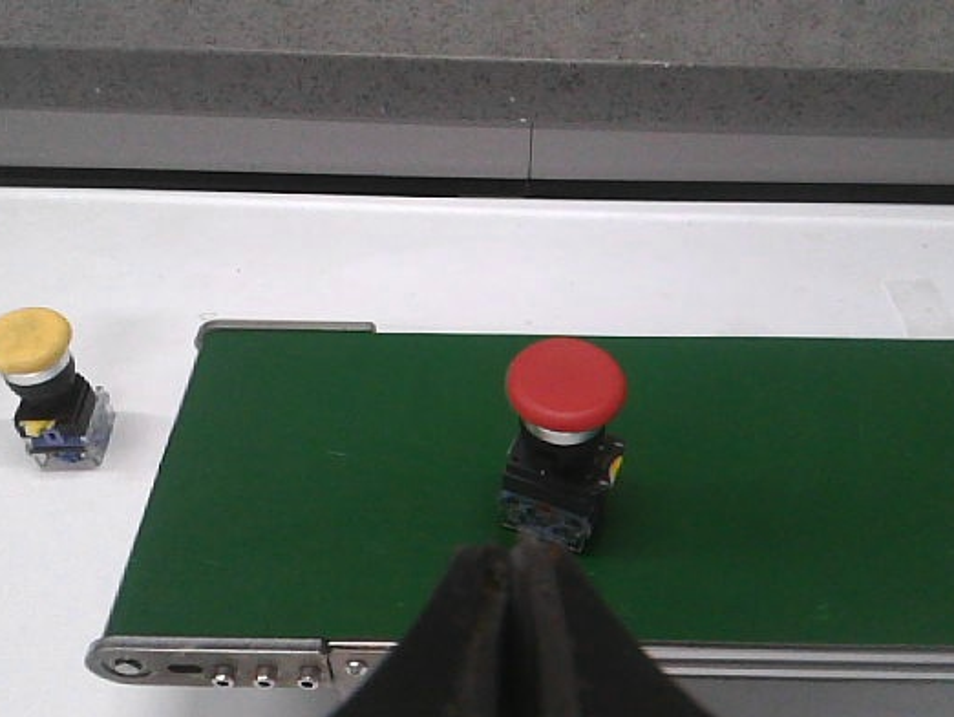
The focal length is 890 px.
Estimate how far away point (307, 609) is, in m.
0.311
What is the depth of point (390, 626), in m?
0.308
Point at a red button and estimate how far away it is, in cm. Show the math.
Pixel: (565, 383)
Edge pixels: (507, 385), (625, 385)
Apparent span = 625 - 507 = 118 px
Real span ≈ 3.8 cm
Distance = focal length * real span / apparent span = 890 * 3.8 / 118 = 28.7 cm
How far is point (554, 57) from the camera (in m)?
0.513
